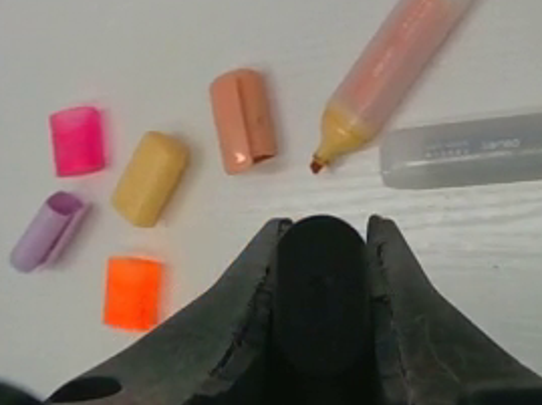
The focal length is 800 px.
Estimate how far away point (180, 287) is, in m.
0.362
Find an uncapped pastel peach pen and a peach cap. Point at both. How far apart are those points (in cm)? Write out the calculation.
Uncapped pastel peach pen: pixel (399, 55), depth: about 30.9 cm
Peach cap: pixel (244, 117), depth: about 33.7 cm
Offset across the image: about 6.8 cm
Depth offset = 33.7 - 30.9 = 2.8 cm
Distance = sqrt(offset across the image^2 + depth offset^2) = sqrt(6.8^2 + 2.8^2) = 7.4 cm
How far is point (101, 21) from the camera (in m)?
0.399
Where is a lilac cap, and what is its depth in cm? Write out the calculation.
Pixel: (49, 232)
Edge pixels: (24, 270), (76, 193)
Span in the image = sqrt((76 - 24)^2 + (270 - 193)^2) = 93 px
True span: about 4.4 cm
Distance = focal length * true span / span in the image = 800 * 4.4 / 93 = 37.8 cm
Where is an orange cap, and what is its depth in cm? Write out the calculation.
Pixel: (131, 291)
Edge pixels: (132, 330), (138, 256)
Span in the image = sqrt((138 - 132)^2 + (330 - 256)^2) = 74 px
True span: about 3.4 cm
Distance = focal length * true span / span in the image = 800 * 3.4 / 74 = 36.8 cm
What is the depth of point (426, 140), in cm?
30.1
